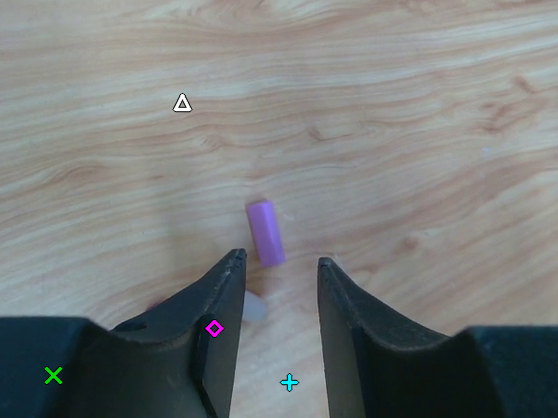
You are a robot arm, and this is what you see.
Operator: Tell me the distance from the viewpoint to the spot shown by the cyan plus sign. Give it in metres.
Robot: 0.184 m
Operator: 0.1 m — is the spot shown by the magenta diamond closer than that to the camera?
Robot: yes
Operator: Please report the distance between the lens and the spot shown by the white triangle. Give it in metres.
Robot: 0.173 m
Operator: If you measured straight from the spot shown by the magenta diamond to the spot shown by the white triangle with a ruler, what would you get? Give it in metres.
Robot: 0.122 m
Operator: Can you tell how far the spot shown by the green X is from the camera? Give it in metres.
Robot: 0.032 m
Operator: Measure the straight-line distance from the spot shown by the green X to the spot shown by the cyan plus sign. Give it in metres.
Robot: 0.171 m
